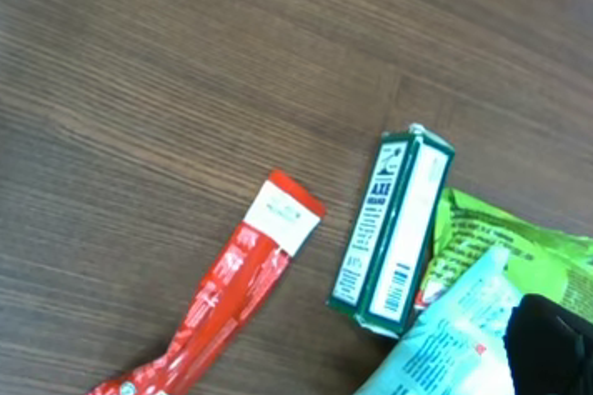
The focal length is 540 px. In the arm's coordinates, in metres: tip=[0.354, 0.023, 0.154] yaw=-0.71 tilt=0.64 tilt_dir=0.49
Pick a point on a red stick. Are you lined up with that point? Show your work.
Red stick: at (209, 325)
Where the gripper would land if it went straight down: (147, 252)
Gap right in the image ~ 0.027 m
Gap up in the image ~ -0.033 m
Image right, in the arm's axes = (cos(yaw), sin(yaw)) = (cos(-0.71), sin(-0.71)) = (0.758, -0.652)
Image up, in the arm's axes = (-sin(yaw), cos(yaw)) = (0.652, 0.758)
Move = gap right * image right + gap up * image up = 0.027 * (0.758, -0.652) + (-0.033) * (0.652, 0.758) = (-0.001, -0.043) m
New position = tip + move = (0.354, 0.023) + (-0.001, -0.043) = (0.353, -0.020) m
Distance to move = sqrt((-0.001)**2 + (-0.043)**2) = 0.043 m
Lined up (within 0.02 m)? 0.043 >= 0.02, so no
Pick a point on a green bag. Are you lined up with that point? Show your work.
Green bag: at (542, 259)
Where the gripper would land if it went straight down: (147, 252)
Gap right in the image ~ 0.193 m
Gap up in the image ~ -0.004 m
Image right, in the arm's axes = (cos(yaw), sin(yaw)) = (cos(-0.71), sin(-0.71)) = (0.758, -0.652)
Image up, in the arm's axes = (-sin(yaw), cos(yaw)) = (0.652, 0.758)
Move = gap right * image right + gap up * image up = 0.193 * (0.758, -0.652) + (-0.004) * (0.652, 0.758) = (0.144, -0.129) m
New position = tip + move = (0.354, 0.023) + (0.144, -0.129) = (0.498, -0.106) m
Distance to move = sqrt(0.144**2 + (-0.129)**2) = 0.193 m
Lined up (within 0.02 m)? 0.193 >= 0.02, so no
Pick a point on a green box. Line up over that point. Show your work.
Green box: at (392, 234)
Where the gripper would land if it went straight down: (147, 252)
Gap right in the image ~ 0.109 m
Gap up in the image ~ 0.009 m
Image right, in the arm's axes = (cos(yaw), sin(yaw)) = (cos(-0.71), sin(-0.71)) = (0.758, -0.652)
Image up, in the arm's axes = (-sin(yaw), cos(yaw)) = (0.652, 0.758)
Move = gap right * image right + gap up * image up = 0.109 * (0.758, -0.652) + 0.009 * (0.652, 0.758) = (0.088, -0.064) m
New position = tip + move = (0.354, 0.023) + (0.088, -0.064) = (0.442, -0.041) m
Distance to move = sqrt(0.088**2 + (-0.064)**2) = 0.109 m
Lined up before moving (within 0.02 m)? 0.109 >= 0.02, so no
